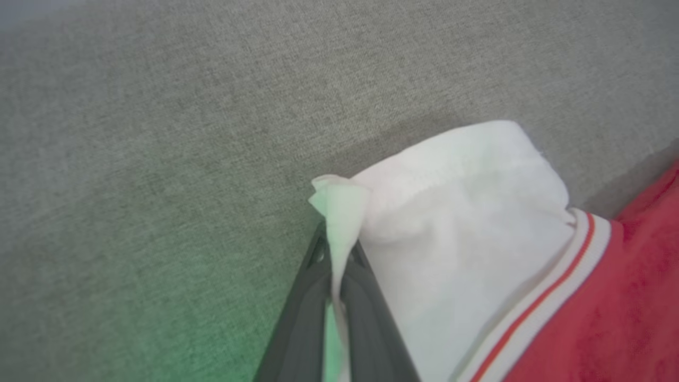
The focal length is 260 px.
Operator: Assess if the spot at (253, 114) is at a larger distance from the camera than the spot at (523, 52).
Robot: no
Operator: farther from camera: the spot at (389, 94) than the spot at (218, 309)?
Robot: yes
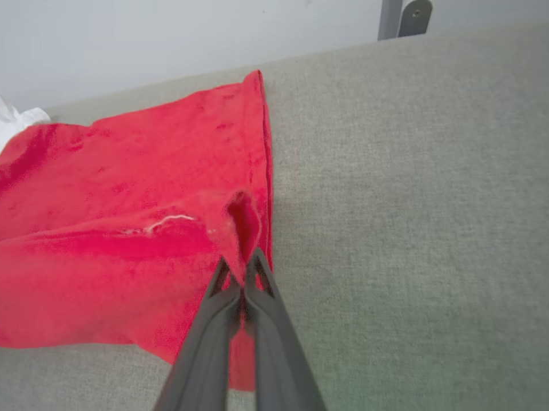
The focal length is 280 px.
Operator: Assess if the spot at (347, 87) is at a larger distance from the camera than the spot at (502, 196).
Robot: yes
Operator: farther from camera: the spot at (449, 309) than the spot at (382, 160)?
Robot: no
